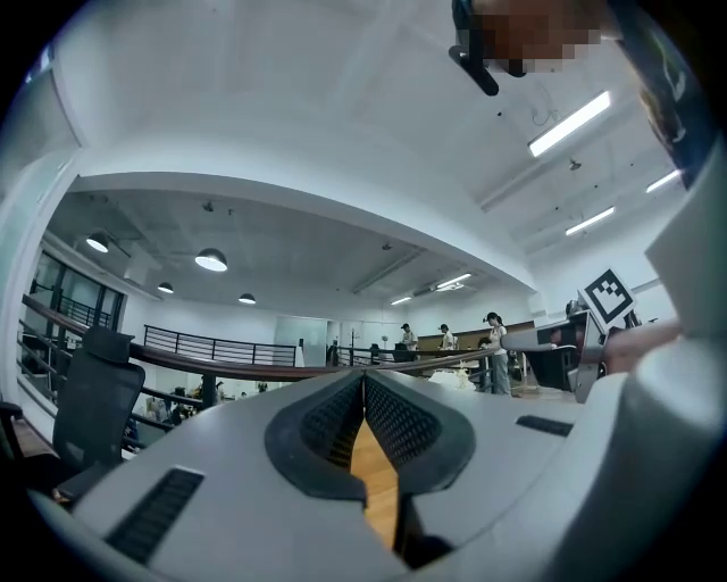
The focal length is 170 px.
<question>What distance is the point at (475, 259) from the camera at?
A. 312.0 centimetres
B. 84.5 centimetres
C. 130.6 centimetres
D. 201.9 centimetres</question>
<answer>D</answer>
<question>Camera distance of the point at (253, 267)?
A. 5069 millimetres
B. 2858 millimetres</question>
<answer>A</answer>
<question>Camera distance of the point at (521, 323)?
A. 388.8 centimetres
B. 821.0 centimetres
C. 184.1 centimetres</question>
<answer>A</answer>
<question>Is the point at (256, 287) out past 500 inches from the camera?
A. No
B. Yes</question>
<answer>A</answer>
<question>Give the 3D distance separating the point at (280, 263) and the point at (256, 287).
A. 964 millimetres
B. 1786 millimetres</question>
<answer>B</answer>
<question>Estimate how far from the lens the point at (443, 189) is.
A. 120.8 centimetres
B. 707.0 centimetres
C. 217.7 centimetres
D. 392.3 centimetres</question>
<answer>C</answer>
